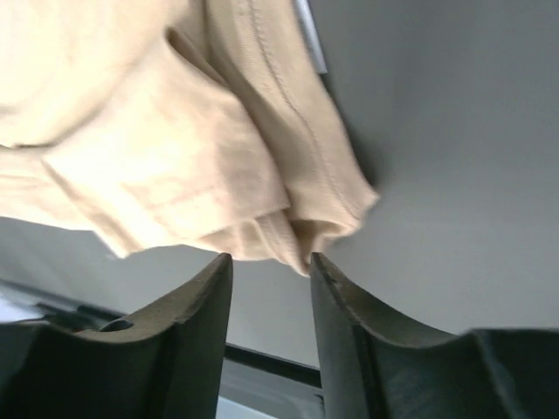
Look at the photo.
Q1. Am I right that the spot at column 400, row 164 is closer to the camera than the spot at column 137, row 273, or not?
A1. yes

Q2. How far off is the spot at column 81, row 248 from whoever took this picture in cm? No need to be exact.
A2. 39 cm

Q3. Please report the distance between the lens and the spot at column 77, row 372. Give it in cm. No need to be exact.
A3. 4 cm

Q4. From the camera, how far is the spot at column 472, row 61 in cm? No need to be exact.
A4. 12 cm

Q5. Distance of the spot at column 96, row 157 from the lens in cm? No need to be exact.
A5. 22 cm

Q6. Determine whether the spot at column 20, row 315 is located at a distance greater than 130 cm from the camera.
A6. no

